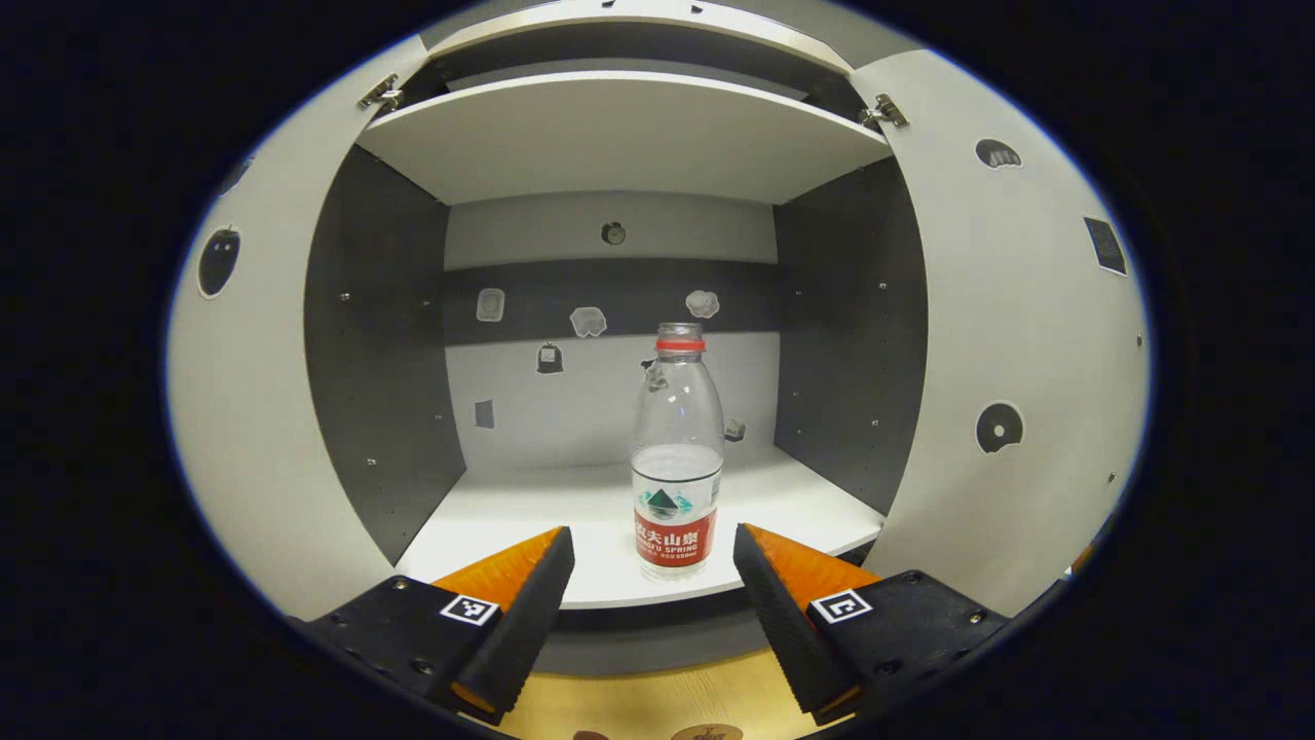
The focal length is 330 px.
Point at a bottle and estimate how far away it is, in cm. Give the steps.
Location: (678, 440)
Edge pixels: (631, 451), (722, 451)
Apparent size = 722 - 631 = 91 px
Actual size ≈ 5.8 cm
Distance = focal length * actual size / apparent size = 330 * 5.8 / 91 = 21.0 cm
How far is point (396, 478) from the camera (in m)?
0.24
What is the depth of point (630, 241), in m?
0.43
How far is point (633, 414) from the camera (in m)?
0.48
